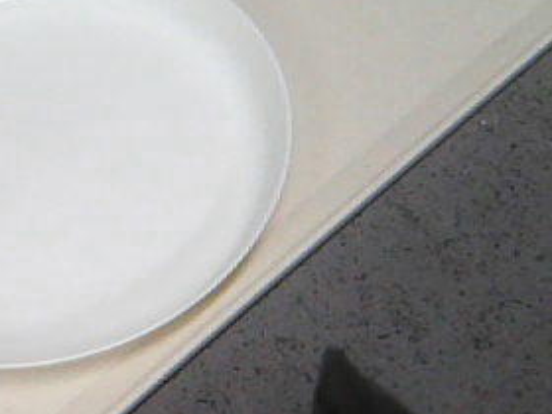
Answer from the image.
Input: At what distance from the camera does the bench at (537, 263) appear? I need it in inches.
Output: Approximately 13.2 inches.
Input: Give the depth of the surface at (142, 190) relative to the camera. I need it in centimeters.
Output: Its depth is about 33.7 centimeters.
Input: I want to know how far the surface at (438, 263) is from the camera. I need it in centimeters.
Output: Around 33.3 centimeters.
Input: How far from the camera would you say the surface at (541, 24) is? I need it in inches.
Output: About 15.4 inches from the camera.
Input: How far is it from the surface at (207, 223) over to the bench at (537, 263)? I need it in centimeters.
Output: Looks like 10.9 centimeters.
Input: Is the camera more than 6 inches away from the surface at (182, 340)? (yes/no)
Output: yes
